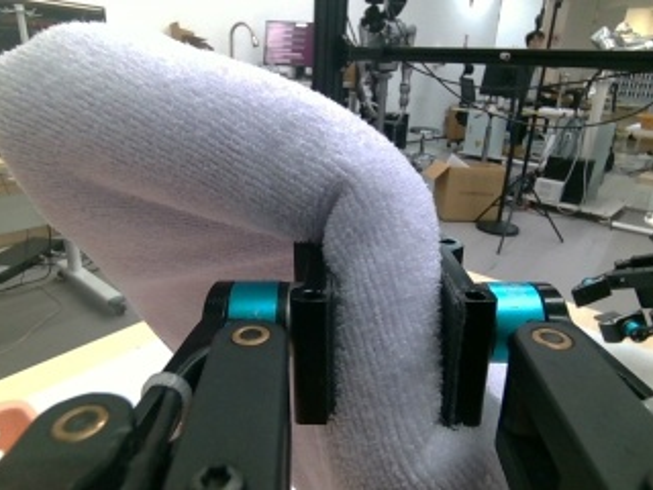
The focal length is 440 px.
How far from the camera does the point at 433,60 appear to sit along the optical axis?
124.2 cm

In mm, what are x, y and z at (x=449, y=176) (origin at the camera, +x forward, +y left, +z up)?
(2927, -818, 454)

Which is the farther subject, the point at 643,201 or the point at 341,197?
the point at 643,201

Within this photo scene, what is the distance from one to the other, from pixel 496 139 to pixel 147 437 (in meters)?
4.215

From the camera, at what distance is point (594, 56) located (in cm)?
101.7

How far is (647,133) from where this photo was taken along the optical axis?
282.6cm

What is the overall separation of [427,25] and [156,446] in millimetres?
5016

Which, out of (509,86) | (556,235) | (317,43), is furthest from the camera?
(509,86)

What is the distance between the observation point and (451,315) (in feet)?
0.262

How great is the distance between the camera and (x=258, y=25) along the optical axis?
3.603m

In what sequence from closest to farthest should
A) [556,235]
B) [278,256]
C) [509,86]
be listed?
1. [278,256]
2. [556,235]
3. [509,86]

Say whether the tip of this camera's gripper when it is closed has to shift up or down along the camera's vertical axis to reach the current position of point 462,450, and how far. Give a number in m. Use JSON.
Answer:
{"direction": "down", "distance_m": 0.031}

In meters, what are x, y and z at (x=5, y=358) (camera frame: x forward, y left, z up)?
(1.411, 1.030, -0.363)

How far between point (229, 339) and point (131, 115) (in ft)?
0.151

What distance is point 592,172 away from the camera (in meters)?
3.262

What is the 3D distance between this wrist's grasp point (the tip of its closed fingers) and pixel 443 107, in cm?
498.2

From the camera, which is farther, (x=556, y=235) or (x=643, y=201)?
(x=643, y=201)

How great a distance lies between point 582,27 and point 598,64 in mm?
3288

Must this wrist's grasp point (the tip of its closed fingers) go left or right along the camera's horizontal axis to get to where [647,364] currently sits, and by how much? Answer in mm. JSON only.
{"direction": "right", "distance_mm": 354}

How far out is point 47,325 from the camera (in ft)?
5.231

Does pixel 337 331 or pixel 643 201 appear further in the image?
pixel 643 201

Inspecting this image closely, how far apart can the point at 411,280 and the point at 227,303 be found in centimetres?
3.4

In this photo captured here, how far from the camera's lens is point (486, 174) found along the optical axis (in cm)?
290.6

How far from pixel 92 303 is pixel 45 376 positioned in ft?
4.900

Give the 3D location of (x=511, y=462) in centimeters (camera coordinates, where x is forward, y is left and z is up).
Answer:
(7.2, -3.0, -3.6)

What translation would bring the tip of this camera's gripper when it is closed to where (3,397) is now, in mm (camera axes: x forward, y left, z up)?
(290, 307, -133)

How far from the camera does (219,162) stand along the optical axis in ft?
0.272
